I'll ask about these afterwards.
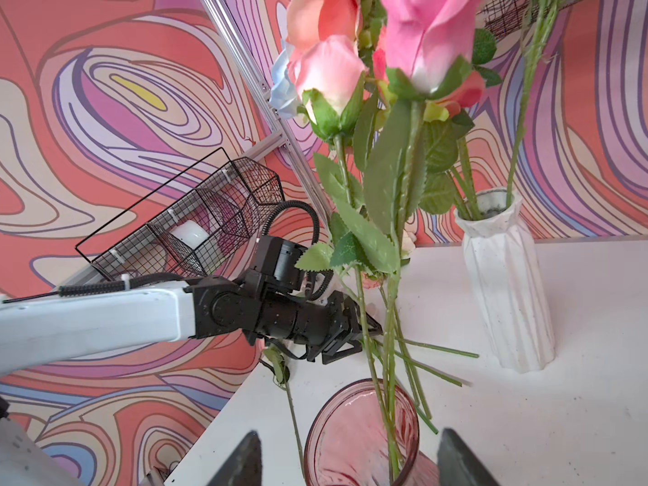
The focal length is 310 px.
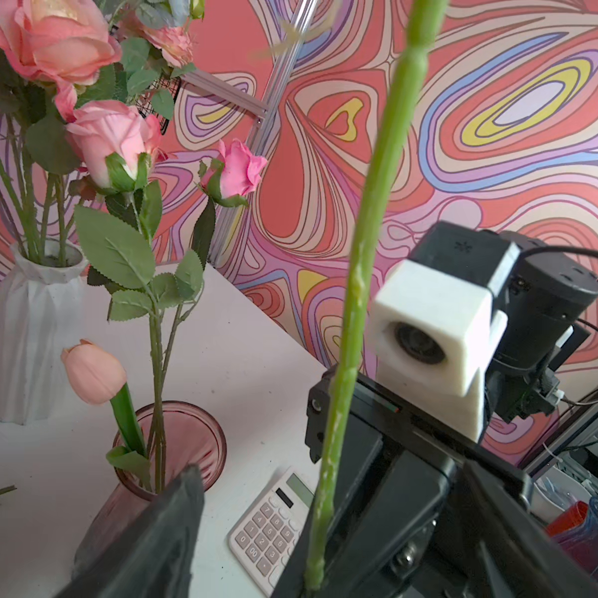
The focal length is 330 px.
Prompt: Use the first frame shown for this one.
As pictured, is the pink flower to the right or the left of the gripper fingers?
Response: Right.

